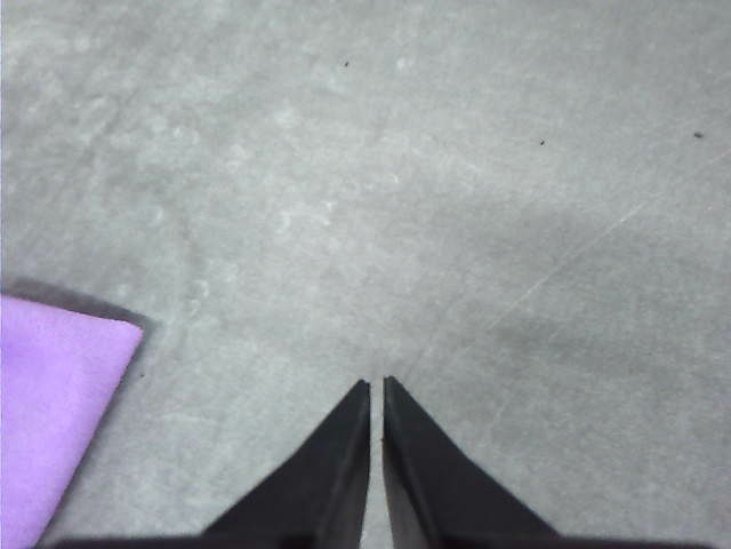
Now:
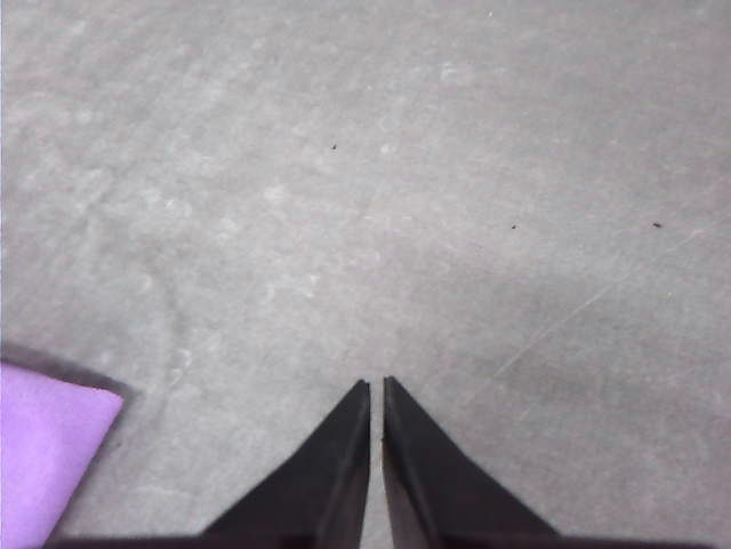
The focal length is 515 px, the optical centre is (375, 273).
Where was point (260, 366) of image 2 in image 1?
[279, 295]
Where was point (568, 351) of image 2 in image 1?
[600, 271]
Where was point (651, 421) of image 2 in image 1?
[688, 340]
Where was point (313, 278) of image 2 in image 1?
[329, 204]
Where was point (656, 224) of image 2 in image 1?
[697, 134]
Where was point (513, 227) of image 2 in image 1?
[541, 142]
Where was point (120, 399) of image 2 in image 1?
[140, 330]
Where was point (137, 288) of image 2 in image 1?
[149, 220]
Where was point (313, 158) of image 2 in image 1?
[324, 77]
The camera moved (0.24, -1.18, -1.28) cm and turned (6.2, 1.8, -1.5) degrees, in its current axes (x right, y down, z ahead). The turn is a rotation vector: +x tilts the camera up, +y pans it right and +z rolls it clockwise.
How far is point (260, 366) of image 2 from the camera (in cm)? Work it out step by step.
Same point in image 1: (279, 295)
Lens distortion: small
Corrected for the turn = (279, 295) rotated by (-6.2, -1.8, 1.5) degrees = (260, 349)
Shift in y = 349 - 366 = -17 px
Pixels from centre = 349 - 273 = 76 px
Depth = (focal length * move down - pixels from centre * move ahead) / shift = (515 * (-1.18) - 76 * (-1.28)) / (-17) = (-607.7 - (-97.28)) / (-17) = -510.42 / (-17) = 30.0 cm
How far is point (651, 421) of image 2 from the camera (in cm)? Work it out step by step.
Same point in image 1: (688, 340)
Lens distortion: small
Corrected for the turn = (688, 340) rotated by (-6.2, -1.8, 1.5) degrees = (670, 404)
Shift in x = 670 - 651 = 19 px
Pixels from centre = 670 - 375 = 295 px
Depth = (focal length * move right - pixels from centre * move ahead) / shift = (515 * 0.24 - 295 * (-1.28)) / 19 = (123.6 - (-377.6)) / 19 = 501.2 / 19 = 26.4 cm
